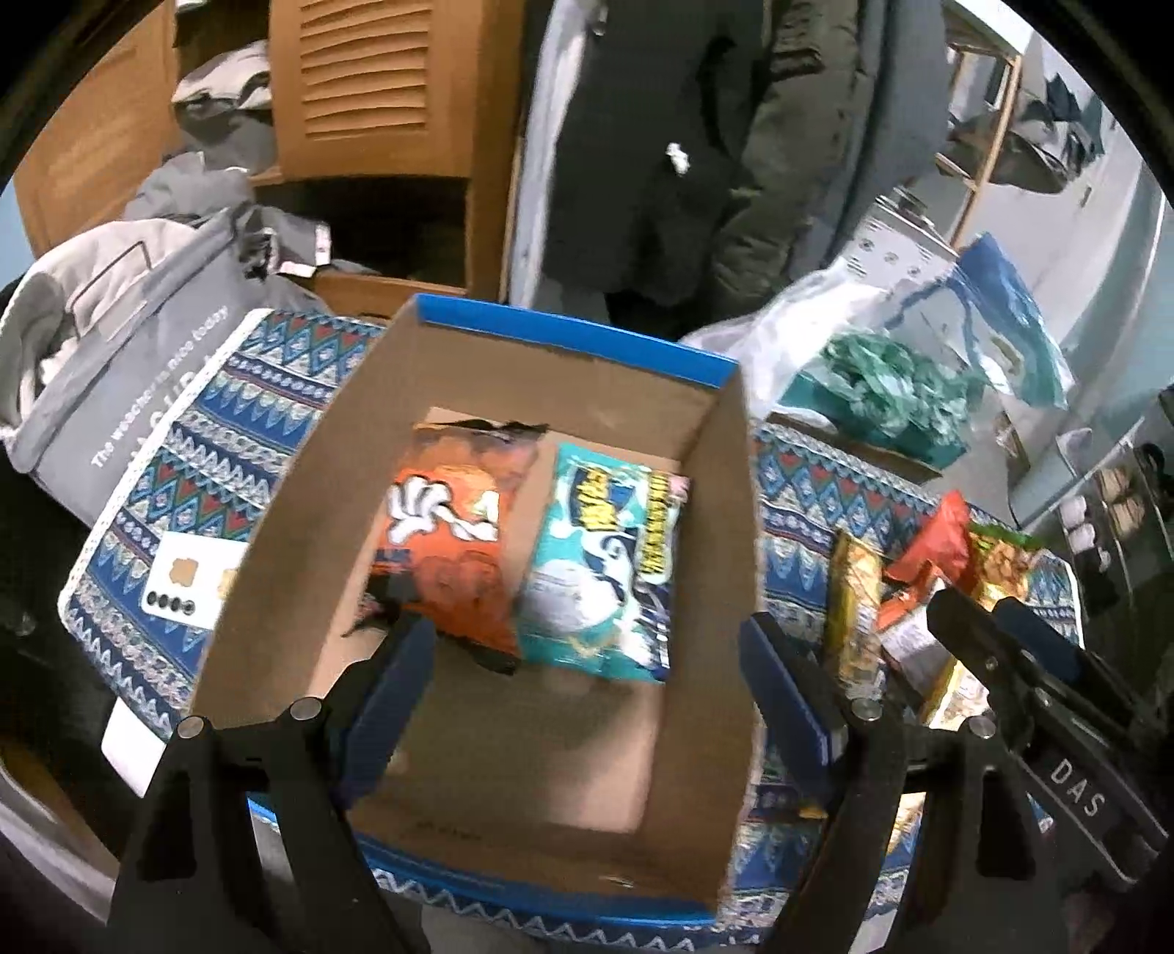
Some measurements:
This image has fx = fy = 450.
Input: What's the teal snack bag located at (596, 591)'s width?
Output: 8.7 cm
Input: how far away is the teal snack bag located at (596, 591) from the camera in this shot
Output: 26.8 cm
Input: Judging from the image, how far is the orange snack bag located at (450, 498) from the teal snack bag located at (596, 591)?
Output: 10.3 cm
